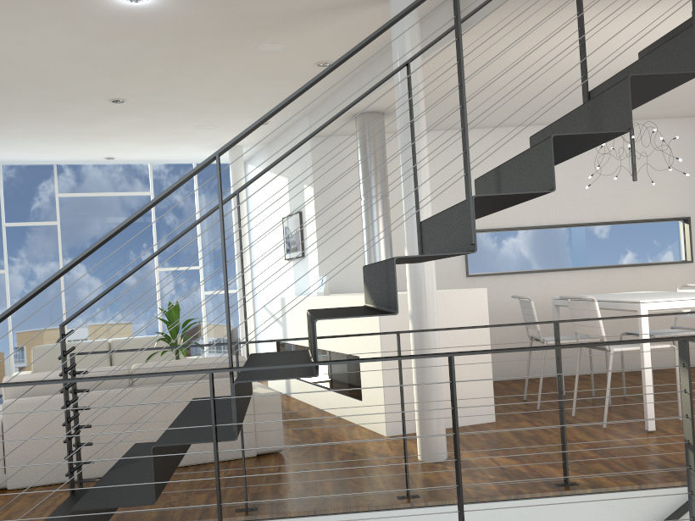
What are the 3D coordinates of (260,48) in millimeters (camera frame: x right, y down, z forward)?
(-535, -1302, 4646)

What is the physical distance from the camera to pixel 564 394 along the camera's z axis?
5.61m

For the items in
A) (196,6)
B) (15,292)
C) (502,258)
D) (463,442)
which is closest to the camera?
(196,6)

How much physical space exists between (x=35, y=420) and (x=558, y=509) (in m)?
2.54

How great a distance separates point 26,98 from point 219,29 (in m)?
1.96

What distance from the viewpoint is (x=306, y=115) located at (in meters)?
6.55

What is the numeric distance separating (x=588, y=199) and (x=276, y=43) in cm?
338

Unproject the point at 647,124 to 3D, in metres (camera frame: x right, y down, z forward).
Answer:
(2.64, -1.19, 6.72)

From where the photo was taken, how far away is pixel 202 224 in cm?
859

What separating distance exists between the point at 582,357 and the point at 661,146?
1.99 meters

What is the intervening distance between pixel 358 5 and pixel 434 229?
69.7 inches

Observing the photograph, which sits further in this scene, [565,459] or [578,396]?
[578,396]

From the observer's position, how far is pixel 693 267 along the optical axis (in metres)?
6.71

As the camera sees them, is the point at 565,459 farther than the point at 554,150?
Yes

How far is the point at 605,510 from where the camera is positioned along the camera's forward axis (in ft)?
10.4

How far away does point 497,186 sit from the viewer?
9.32 ft

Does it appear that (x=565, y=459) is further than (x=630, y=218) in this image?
No

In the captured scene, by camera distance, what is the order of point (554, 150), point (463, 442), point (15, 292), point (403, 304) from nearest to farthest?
1. point (554, 150)
2. point (463, 442)
3. point (403, 304)
4. point (15, 292)

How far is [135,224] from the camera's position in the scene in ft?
27.3

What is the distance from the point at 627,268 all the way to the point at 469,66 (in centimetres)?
294

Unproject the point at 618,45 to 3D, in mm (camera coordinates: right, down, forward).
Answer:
(1559, -1239, 4411)

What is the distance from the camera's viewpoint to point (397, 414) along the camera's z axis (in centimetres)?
449

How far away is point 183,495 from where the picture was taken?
135 inches
